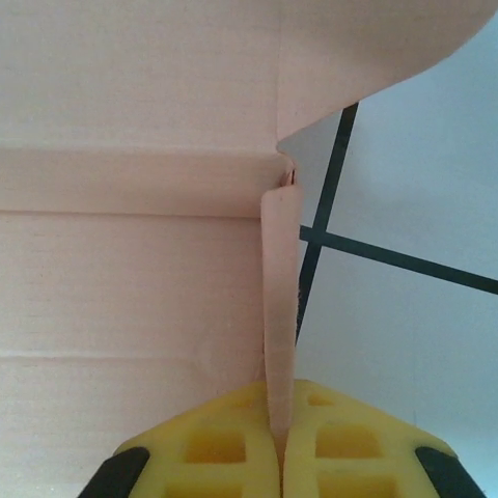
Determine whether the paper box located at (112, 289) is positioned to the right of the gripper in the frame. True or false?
false
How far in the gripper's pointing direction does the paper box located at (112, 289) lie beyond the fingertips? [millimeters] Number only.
25
